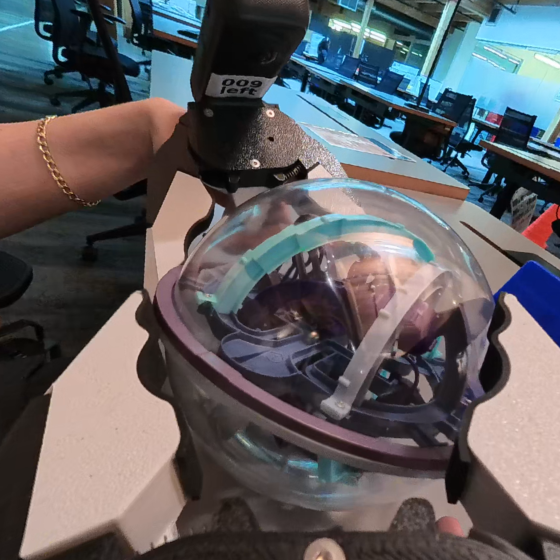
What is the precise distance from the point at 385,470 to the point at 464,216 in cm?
79.2

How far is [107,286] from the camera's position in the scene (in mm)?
1479

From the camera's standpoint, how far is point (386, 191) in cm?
15.4

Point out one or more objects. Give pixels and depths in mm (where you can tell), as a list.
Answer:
- purple equator band (266, 402)
- dark blue track (266, 351): 120 mm
- small steel ball (313, 334): 121 mm
- teal arch (313, 236): 134 mm

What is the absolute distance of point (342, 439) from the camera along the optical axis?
98 millimetres

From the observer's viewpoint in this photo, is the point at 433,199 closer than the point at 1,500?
No

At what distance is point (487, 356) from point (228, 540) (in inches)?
3.19

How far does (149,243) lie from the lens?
21.0 cm

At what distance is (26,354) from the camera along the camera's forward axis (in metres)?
0.81

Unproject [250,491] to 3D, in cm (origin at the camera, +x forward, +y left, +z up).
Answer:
(18.5, 1.4, -11.3)

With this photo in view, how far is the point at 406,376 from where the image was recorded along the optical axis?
112 millimetres

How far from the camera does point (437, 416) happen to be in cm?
10.9

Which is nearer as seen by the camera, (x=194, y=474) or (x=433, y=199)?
(x=194, y=474)

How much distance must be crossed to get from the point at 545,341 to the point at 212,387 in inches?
3.88

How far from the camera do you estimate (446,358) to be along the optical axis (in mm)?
115

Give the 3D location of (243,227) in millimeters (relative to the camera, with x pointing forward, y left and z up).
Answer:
(150, 13, 20)

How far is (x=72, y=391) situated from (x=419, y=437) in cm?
9.7
